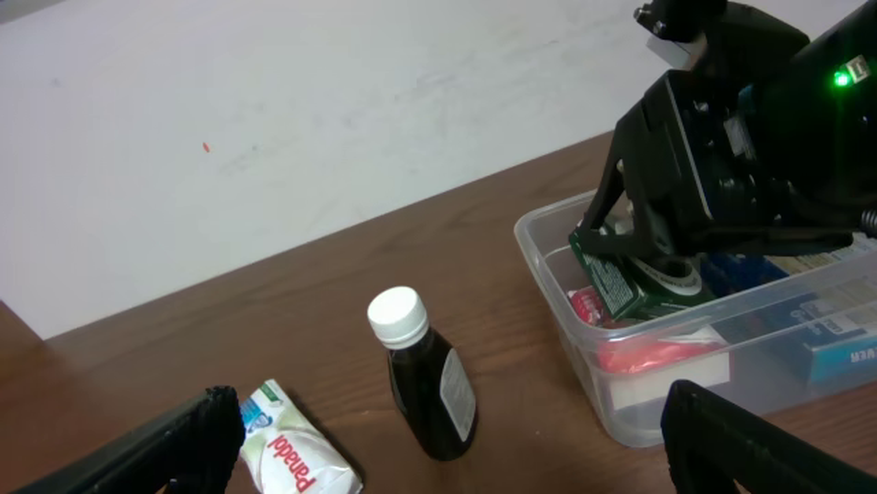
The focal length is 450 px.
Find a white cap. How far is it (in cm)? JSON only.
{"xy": [398, 310], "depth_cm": 23.8}
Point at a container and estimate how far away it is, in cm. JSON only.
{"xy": [769, 383], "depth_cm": 22.6}
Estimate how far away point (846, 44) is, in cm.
13.0
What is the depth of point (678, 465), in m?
0.089
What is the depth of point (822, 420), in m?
0.229
